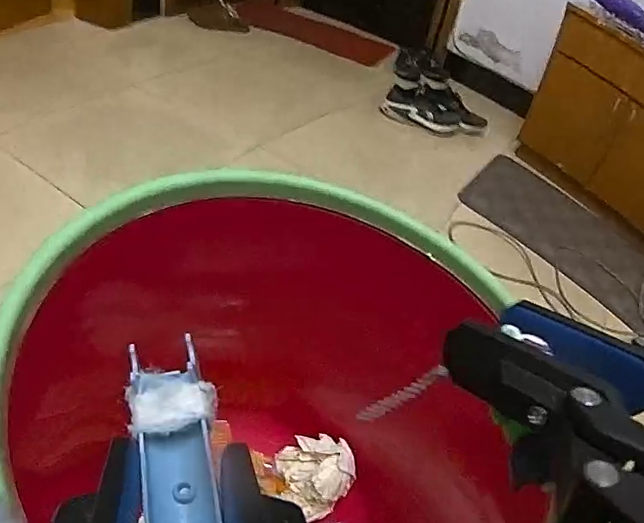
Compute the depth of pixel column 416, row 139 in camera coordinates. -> The depth is 162.9 cm.
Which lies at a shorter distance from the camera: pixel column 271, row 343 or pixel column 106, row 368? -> Closer: pixel column 106, row 368
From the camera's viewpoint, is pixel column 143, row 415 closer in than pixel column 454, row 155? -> Yes
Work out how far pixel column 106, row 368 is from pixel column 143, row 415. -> Just about 16.0 cm.
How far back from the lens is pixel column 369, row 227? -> Maybe 27.7 cm.
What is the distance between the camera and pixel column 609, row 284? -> 134.3 cm.
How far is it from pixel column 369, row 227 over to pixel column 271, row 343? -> That's roughly 10.5 cm.
